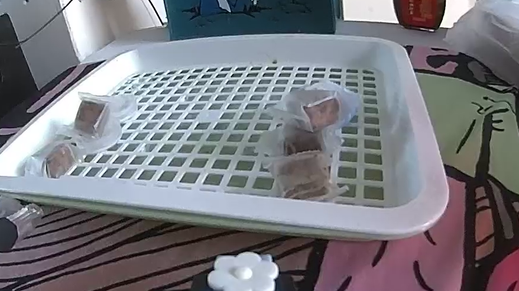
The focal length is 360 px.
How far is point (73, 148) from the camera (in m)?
0.253
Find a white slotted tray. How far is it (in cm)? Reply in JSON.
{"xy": [187, 161], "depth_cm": 23.7}
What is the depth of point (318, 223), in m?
0.147
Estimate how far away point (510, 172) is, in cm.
19.7
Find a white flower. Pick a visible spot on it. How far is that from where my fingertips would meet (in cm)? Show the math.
Where the fingertips would meet: pixel (246, 290), depth ≈ 12.9 cm
White flower: pixel (246, 275), depth ≈ 10.9 cm
Forward = object depth − fingertip depth = 10.9 − 12.9 = -2.0 cm
Right of the fingertips ≈ 0.0 cm
Down from the fingertips ≈ -1.1 cm
Distance = √(forward² + right² + down²) = √((-2.0)² + 0.0² + (-1.1)²) = 2.3 cm
